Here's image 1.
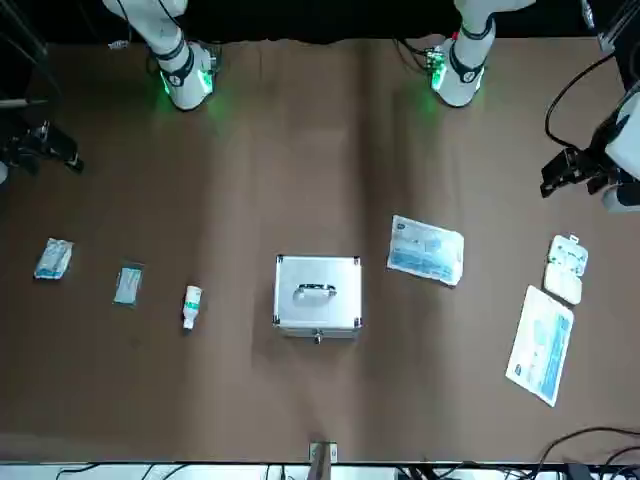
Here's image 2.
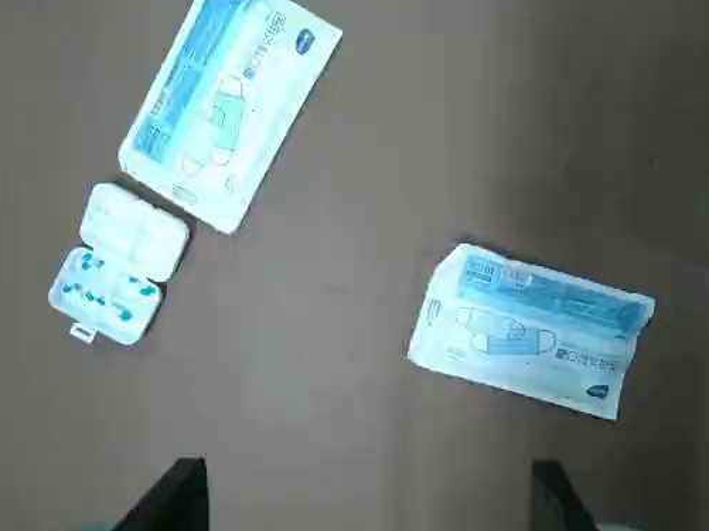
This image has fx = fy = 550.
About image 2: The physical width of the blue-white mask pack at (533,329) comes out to 14.2 cm.
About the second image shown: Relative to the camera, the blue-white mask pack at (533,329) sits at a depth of 59.7 cm.
